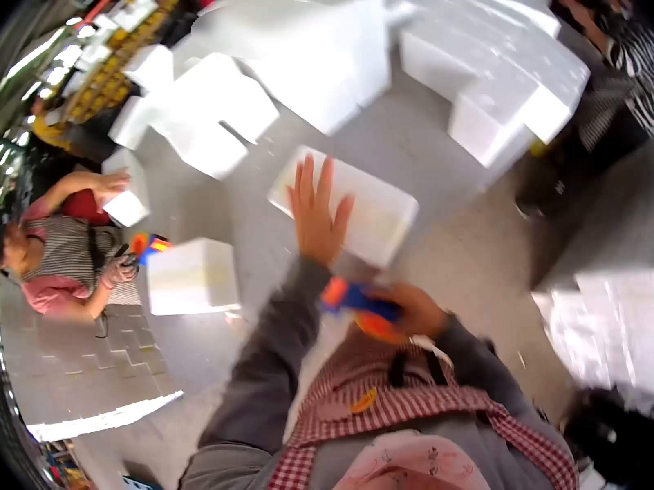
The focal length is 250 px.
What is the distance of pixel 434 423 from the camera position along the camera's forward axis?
185 millimetres

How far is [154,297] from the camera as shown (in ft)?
1.64

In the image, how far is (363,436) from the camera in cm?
18.6

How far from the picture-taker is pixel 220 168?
0.60 m

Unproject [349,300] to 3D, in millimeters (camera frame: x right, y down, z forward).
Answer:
(39, 97, 434)

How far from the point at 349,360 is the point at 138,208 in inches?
31.89

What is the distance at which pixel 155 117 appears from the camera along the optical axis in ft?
1.98

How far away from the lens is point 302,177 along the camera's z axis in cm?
34.9

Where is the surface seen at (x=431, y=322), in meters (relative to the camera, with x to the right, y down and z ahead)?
(0.157, 0.117, 0.343)

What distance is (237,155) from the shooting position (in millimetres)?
616

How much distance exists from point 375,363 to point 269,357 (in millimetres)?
326

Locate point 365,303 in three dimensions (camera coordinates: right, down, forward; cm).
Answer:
(6.5, 9.9, 41.1)

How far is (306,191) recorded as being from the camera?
345 millimetres

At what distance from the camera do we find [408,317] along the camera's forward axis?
367 millimetres

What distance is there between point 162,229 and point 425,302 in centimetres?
78.0
